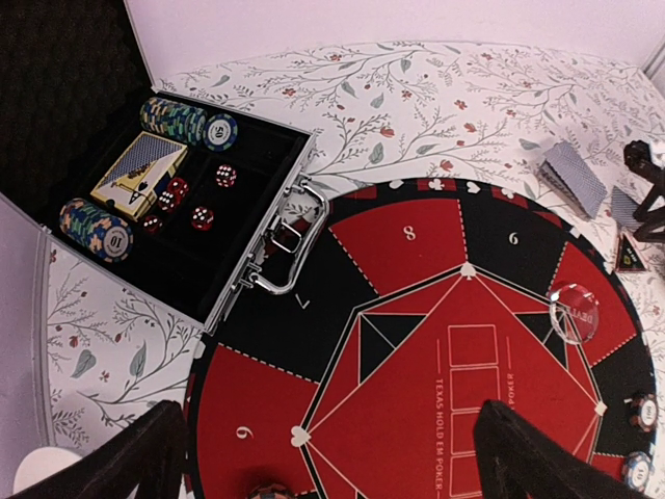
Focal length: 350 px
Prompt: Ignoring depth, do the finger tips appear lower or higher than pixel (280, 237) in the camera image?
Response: lower

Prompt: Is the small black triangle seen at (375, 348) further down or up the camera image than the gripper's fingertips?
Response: up

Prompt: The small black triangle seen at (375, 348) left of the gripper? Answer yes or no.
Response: no

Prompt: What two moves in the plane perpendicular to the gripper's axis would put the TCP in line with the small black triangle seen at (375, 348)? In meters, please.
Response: 0.036 to the right and 0.107 down

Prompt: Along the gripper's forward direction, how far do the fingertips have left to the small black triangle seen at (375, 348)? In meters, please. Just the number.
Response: 0.151

